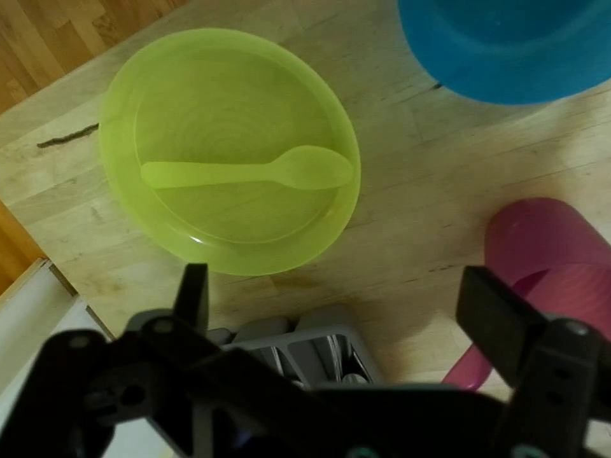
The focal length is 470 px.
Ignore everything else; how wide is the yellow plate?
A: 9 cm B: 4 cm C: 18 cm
C: 18 cm

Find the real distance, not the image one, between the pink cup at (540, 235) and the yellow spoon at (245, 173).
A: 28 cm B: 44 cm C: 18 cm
C: 18 cm

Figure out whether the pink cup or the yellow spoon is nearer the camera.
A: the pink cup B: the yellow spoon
A: the pink cup

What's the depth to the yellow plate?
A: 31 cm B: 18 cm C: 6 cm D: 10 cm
A: 31 cm

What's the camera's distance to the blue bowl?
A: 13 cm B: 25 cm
B: 25 cm

